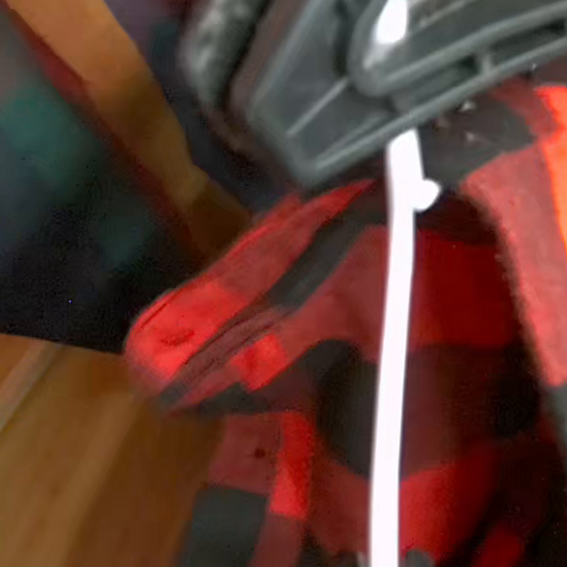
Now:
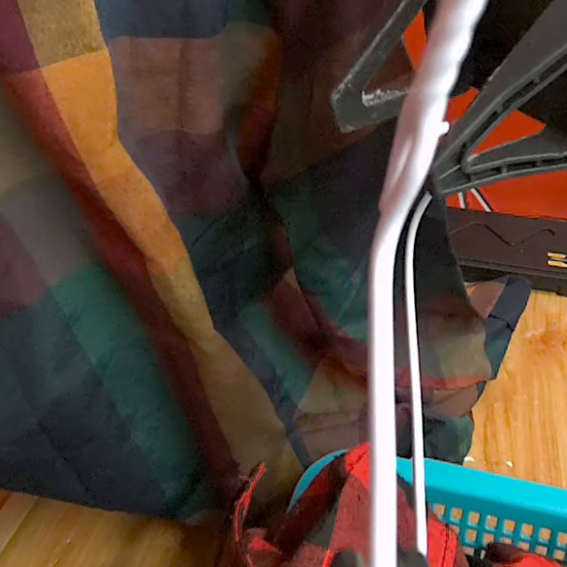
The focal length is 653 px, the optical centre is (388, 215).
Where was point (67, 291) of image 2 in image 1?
[11, 117]
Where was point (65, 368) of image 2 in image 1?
[29, 208]
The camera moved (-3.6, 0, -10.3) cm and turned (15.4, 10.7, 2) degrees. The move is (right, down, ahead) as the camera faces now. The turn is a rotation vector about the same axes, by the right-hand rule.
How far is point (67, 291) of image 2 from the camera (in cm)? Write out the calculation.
Match in image 1: (11, 117)
Lens distortion: small, but non-square pixels can throw off triangulation
Estimated depth: about 33.9 cm
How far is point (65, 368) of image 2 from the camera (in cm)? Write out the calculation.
Match in image 1: (29, 208)
Lens distortion: small, but non-square pixels can throw off triangulation
Estimated depth: about 35.0 cm
